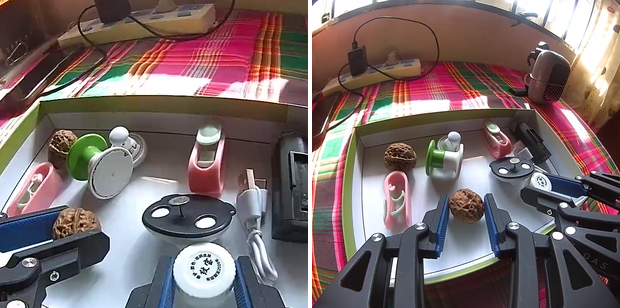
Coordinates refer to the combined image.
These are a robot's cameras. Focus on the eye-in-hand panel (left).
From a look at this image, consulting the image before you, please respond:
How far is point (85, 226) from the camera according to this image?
0.141 meters

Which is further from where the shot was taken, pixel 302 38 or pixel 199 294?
pixel 302 38

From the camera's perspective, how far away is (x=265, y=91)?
216mm

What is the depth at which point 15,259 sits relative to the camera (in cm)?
10.1

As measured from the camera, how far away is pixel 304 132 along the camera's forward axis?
0.150 m

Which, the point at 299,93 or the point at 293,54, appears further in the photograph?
the point at 293,54

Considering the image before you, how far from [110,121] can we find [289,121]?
133 millimetres

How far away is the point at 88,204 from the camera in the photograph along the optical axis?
0.177 m

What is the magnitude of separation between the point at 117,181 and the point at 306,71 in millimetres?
208

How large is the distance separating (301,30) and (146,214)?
0.338 metres

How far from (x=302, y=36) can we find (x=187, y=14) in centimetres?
15.6

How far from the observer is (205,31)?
0.338 metres

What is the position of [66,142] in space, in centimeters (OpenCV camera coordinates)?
(-6.3, -0.9, 18.8)

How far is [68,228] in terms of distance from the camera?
139mm

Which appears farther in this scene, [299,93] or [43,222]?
[299,93]

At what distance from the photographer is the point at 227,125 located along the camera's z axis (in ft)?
0.570

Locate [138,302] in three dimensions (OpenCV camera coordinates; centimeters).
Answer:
(-0.7, 5.1, 8.4)
